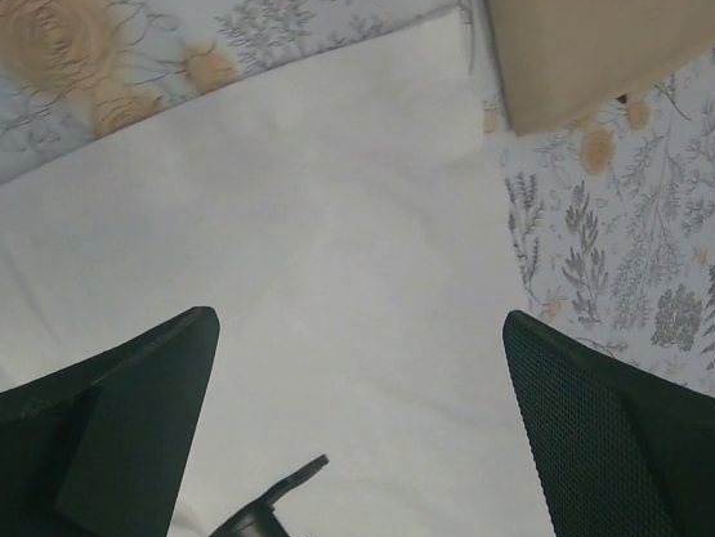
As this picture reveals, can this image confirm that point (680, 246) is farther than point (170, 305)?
Yes

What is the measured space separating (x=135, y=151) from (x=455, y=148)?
0.515ft

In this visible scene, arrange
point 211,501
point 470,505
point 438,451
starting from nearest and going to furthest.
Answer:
point 211,501, point 438,451, point 470,505

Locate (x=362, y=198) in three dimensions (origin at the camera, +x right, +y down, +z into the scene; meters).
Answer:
(0.003, -0.035, 0.255)

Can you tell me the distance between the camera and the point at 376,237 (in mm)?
265

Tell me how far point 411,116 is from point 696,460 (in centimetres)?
21.5

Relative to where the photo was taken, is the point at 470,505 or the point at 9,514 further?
the point at 470,505

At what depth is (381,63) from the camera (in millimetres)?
238

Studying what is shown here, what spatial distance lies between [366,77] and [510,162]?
101 millimetres

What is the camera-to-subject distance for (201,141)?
0.216 meters

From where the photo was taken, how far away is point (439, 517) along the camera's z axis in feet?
1.146

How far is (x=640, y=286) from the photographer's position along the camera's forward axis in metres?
0.366

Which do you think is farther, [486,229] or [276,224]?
[486,229]

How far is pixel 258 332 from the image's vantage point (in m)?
0.253

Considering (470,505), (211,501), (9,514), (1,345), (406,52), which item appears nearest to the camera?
(9,514)

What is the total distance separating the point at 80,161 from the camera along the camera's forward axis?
0.200 metres

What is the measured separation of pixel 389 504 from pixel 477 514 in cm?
8.1

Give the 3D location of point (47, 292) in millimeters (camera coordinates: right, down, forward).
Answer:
(-129, 10, 209)

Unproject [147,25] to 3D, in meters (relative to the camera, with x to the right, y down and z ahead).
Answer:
(-0.082, -0.095, 0.195)

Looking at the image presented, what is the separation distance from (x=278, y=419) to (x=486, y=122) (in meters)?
0.195

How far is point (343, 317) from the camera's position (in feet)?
0.887

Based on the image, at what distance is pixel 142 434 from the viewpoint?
0.335 feet

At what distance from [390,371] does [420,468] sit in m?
0.080
